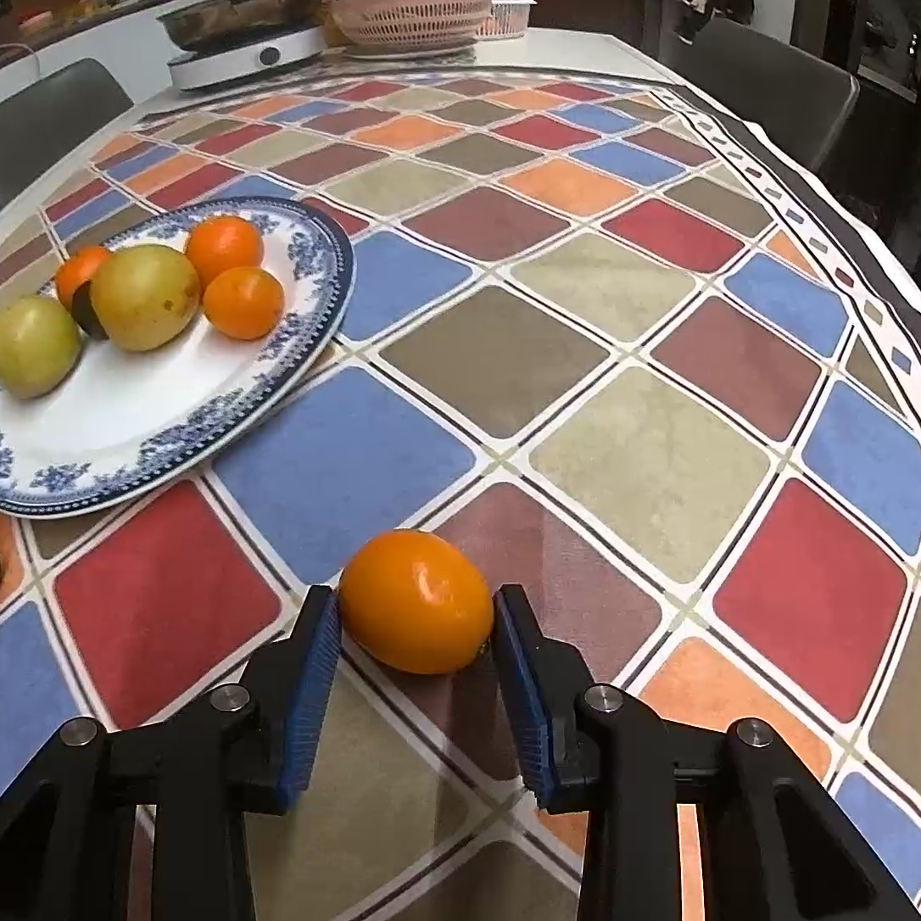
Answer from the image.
gripper aperture needed for the orange at pixel [415, 602]?
Answer:
3.6 centimetres
closer one? the checked cloth at pixel [652, 453] / the orange at pixel [415, 602]
Answer:
The orange
I need the actual distance from the checked cloth at pixel [652, 453] to the orange at pixel [415, 602], not the on-screen one.
Answer:
10.3 centimetres
